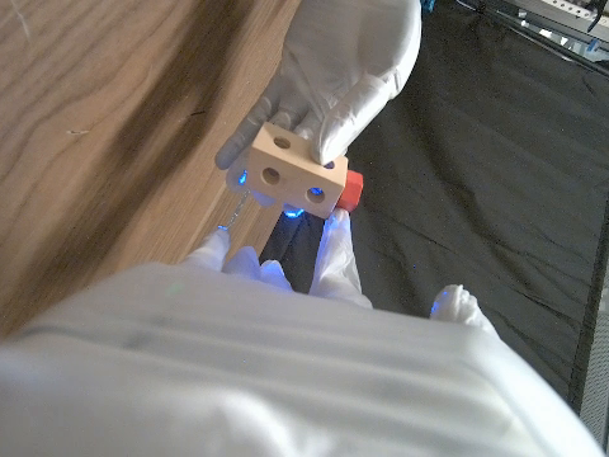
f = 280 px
- which one is more distant the spot at pixel x=240, y=131 or the spot at pixel x=567, y=399
Tell me briefly.
- Looks like the spot at pixel x=567, y=399.
- Which sits in front relative to the camera, the spot at pixel x=283, y=109 or the spot at pixel x=508, y=211? Tell me briefly.
- the spot at pixel x=283, y=109
- How far does the spot at pixel x=128, y=156 lie from the point of view of this shot? Tell me briefly.
- 22.3 cm or so.
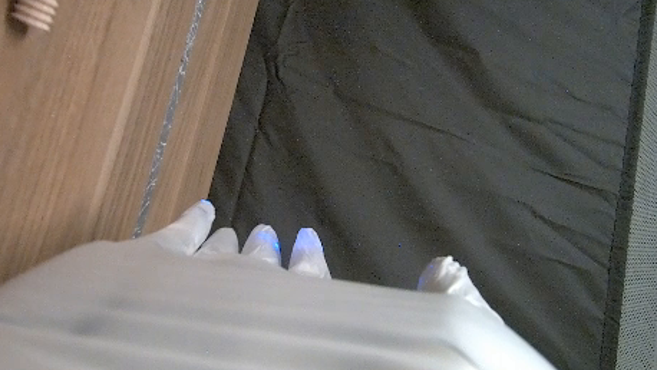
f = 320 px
- which one is more distant the spot at pixel x=221, y=126 or the spot at pixel x=73, y=112
Tell me briefly.
- Looks like the spot at pixel x=221, y=126.
- Which sits in front relative to the camera, the spot at pixel x=332, y=76 or the spot at pixel x=88, y=63? Tell me briefly.
- the spot at pixel x=88, y=63
- How far does the spot at pixel x=49, y=38 lie from the point of view of this shot? Tell me briefly.
- 13.0 cm or so.
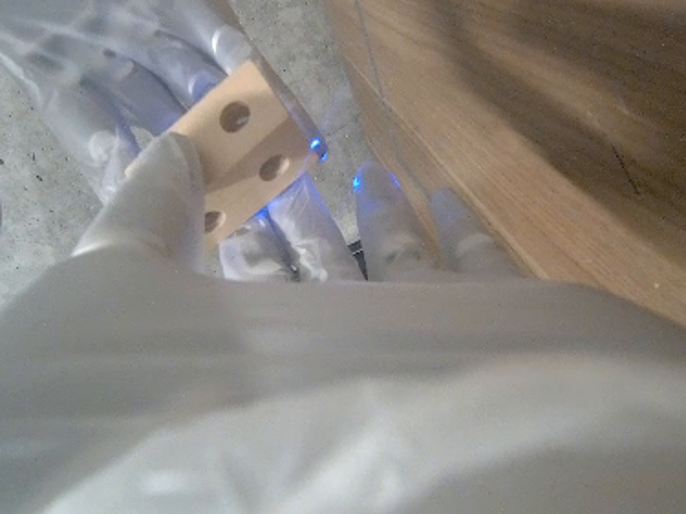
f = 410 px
- which one is more distant the spot at pixel x=595, y=114 or the spot at pixel x=335, y=72
Tell me briefly.
- Looks like the spot at pixel x=335, y=72.
- Which sits in front relative to the camera, the spot at pixel x=52, y=145 or the spot at pixel x=549, y=229? Tell me briefly.
- the spot at pixel x=549, y=229
- How far does the spot at pixel x=32, y=255 lie from the point of view of this shot? Tell me briefly.
- 74.7 cm or so.
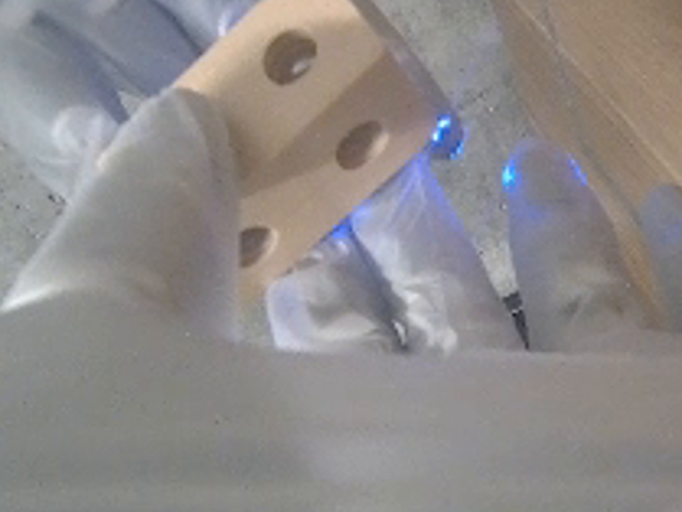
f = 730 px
- which one is more distant the spot at pixel x=34, y=50 or the spot at pixel x=520, y=70
Tell me briefly.
- Looks like the spot at pixel x=520, y=70.
- Which sits in front relative to the camera, the spot at pixel x=171, y=57 or the spot at pixel x=308, y=73? Tell me briefly.
- the spot at pixel x=308, y=73
- How far does the spot at pixel x=265, y=242 lie from the point of view of this shot? Tell me briefly.
- 16.2 cm or so.
